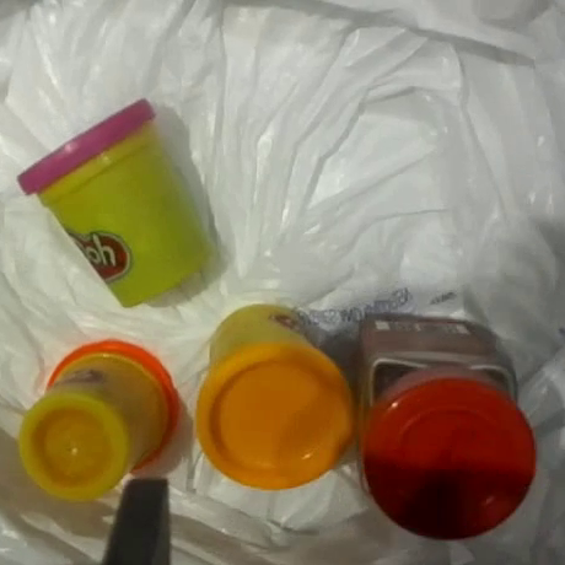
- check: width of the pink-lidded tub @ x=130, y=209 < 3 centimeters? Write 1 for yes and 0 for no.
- 0
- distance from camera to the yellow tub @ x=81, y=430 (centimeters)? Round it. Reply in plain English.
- The distance between the lens and the yellow tub @ x=81, y=430 is 29 centimeters.
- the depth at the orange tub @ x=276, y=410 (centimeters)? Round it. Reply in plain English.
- The z-distance from the camera to the orange tub @ x=276, y=410 is 28 centimeters.
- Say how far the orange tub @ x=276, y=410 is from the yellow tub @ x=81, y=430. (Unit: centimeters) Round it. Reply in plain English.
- The actual distance between the orange tub @ x=276, y=410 and the yellow tub @ x=81, y=430 is close to 6 centimeters.
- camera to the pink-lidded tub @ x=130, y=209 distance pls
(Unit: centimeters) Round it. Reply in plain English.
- The distance between the lens and the pink-lidded tub @ x=130, y=209 is 29 centimeters.
